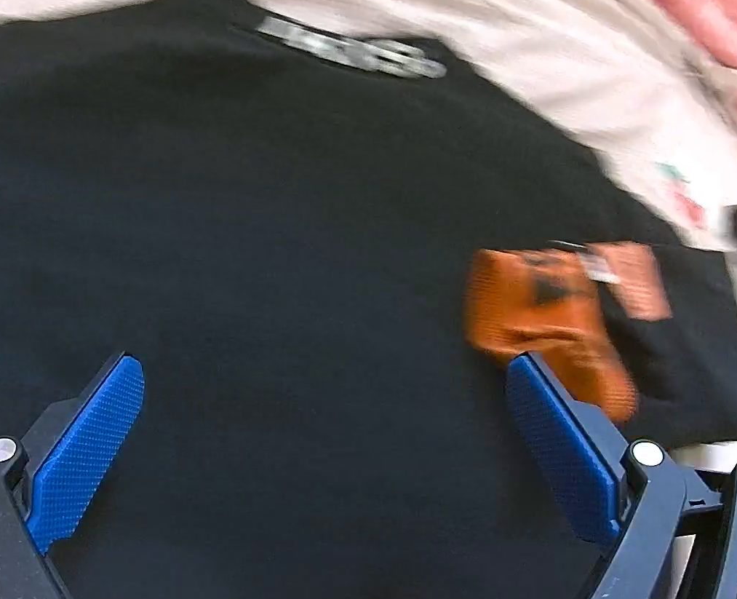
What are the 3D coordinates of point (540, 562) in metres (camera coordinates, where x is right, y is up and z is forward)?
(0.073, -0.112, 0.155)

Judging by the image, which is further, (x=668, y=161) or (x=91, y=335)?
(x=668, y=161)

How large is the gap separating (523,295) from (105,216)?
0.534ft

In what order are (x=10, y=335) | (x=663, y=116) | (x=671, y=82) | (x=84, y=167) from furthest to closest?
1. (x=671, y=82)
2. (x=663, y=116)
3. (x=84, y=167)
4. (x=10, y=335)

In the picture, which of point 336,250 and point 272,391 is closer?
point 272,391

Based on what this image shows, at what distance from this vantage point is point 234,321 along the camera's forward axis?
0.14 meters

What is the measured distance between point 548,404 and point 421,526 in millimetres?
76

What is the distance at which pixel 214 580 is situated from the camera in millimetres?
111

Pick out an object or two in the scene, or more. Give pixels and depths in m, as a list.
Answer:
- black sweatshirt [206, 238]: 0.145 m
- orange cuff [543, 314]: 0.176 m

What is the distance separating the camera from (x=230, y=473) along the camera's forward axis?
12.5cm

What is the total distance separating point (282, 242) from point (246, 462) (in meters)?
0.08

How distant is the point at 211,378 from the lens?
13.2cm

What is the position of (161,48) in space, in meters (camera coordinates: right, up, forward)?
(-0.087, 0.105, 0.154)

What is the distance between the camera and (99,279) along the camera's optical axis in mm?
126

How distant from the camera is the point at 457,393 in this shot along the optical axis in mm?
164

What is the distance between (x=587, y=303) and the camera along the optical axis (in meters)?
0.18

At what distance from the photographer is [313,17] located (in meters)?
0.21

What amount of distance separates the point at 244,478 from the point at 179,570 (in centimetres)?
3.7
